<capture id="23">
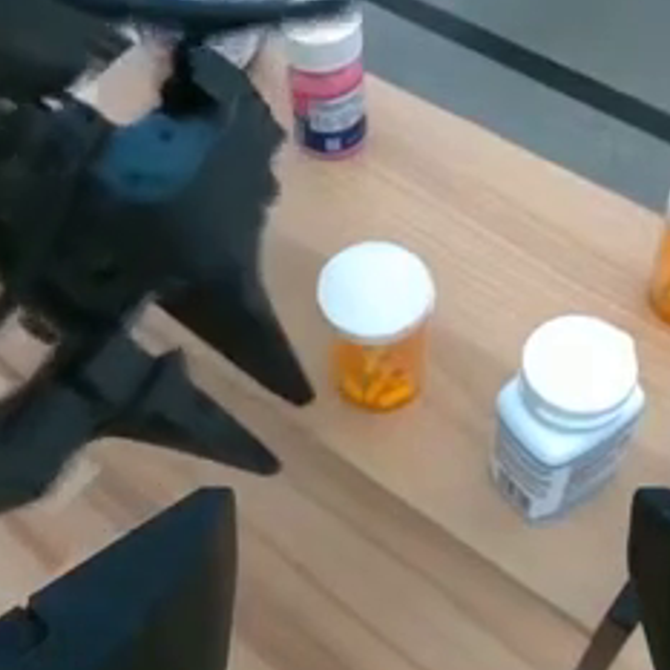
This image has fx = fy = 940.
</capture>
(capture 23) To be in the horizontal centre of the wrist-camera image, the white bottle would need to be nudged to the left.
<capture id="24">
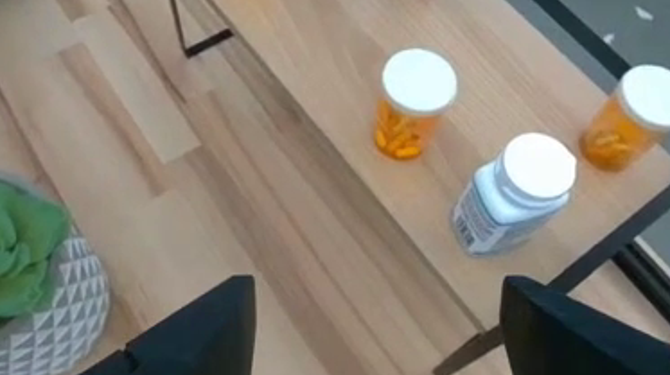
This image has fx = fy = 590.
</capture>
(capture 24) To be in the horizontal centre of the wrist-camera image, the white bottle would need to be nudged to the left.
